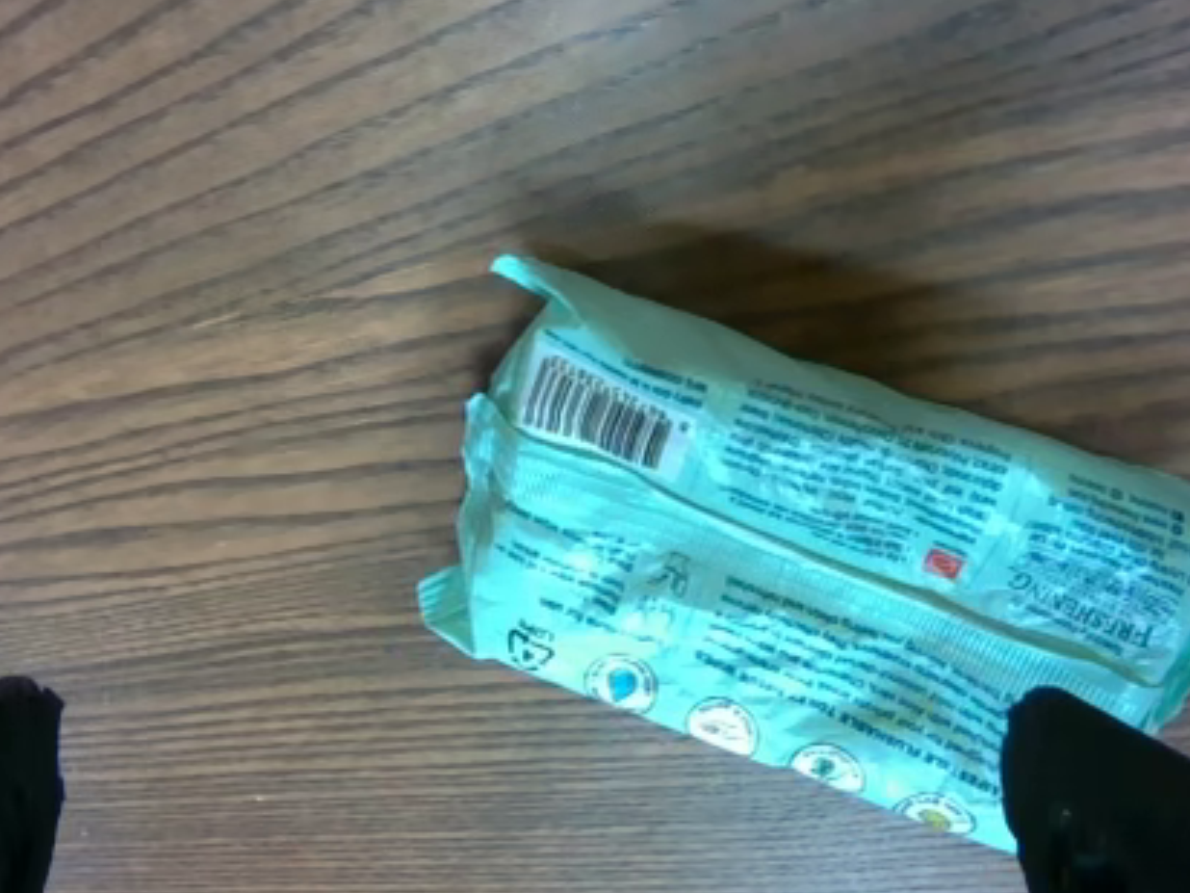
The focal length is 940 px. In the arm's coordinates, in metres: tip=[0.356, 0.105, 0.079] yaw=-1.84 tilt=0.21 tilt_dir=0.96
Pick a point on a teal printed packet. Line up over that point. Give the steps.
Teal printed packet: pixel (789, 556)
Where the gripper would land: (629, 478)
Error right in the picture: about 0.025 m
Error up in the picture: about -0.010 m
Picture right, in the arm's axes = (cos(yaw), sin(yaw)) = (cos(-1.84), sin(-1.84)) = (-0.266, -0.964)
Picture up, in the arm's axes = (-sin(yaw), cos(yaw)) = (0.964, -0.266)
Move = error right * picture right + error up * picture up = 0.025 * (-0.266, -0.964) + (-0.010) * (0.964, -0.266) = (-0.016, -0.021) m
Goal = tip + move = (0.356, 0.105) + (-0.016, -0.021) = (0.340, 0.084) m
Distance to move = sqrt((-0.016)^2 + (-0.021)^2) = 0.026 m
Lined up before the move (within 0.02 m)? 0.026 >= 0.02, so no
